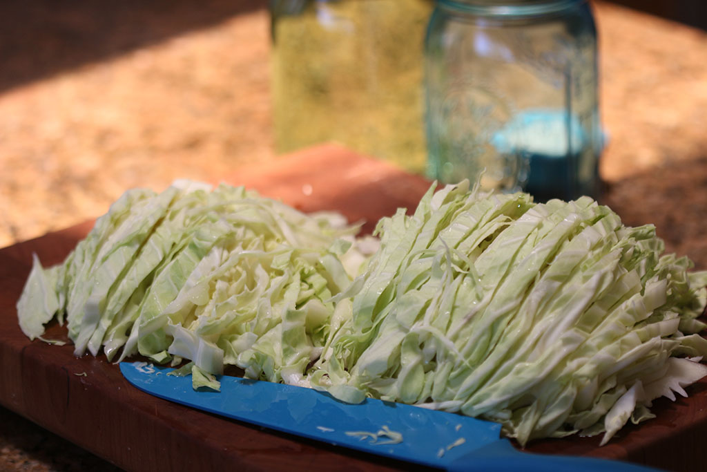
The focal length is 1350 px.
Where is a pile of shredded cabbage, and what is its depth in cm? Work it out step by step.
Position in the image: (201, 282)
Opposite edges: (23, 294), (356, 271)
Size in pixels = sqrt((356 - 23)^2 + (294 - 271)^2) = 334 px
Actual size ≈ 15.5 cm
Distance from the camera = focal length * actual size / size in pixels = 1350 * 15.5 / 334 = 62.6 cm
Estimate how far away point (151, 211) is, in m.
0.649
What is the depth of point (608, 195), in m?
0.894
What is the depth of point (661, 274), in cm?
58.3
